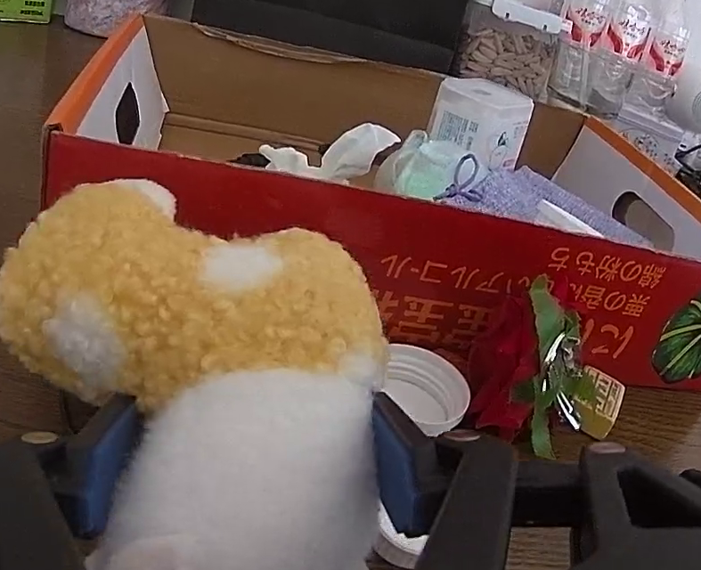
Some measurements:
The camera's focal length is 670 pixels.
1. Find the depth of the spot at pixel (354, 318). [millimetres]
147
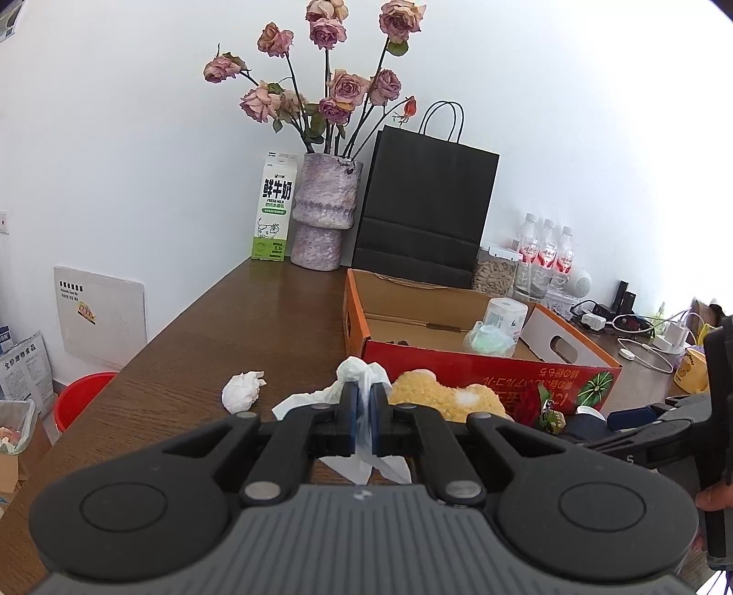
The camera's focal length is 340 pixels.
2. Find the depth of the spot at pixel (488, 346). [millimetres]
379
